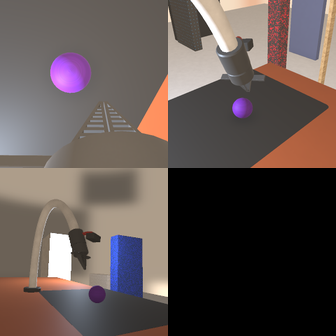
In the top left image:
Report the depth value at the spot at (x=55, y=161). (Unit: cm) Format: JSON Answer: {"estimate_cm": 4.2}
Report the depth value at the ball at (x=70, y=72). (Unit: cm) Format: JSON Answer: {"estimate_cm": 17.5}
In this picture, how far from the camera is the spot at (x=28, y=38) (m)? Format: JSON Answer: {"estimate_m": 0.238}
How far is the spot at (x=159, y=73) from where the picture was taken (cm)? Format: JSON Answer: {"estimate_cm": 24.8}
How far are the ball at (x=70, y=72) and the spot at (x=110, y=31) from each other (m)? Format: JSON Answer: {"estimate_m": 0.134}
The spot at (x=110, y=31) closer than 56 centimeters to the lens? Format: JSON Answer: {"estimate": true}
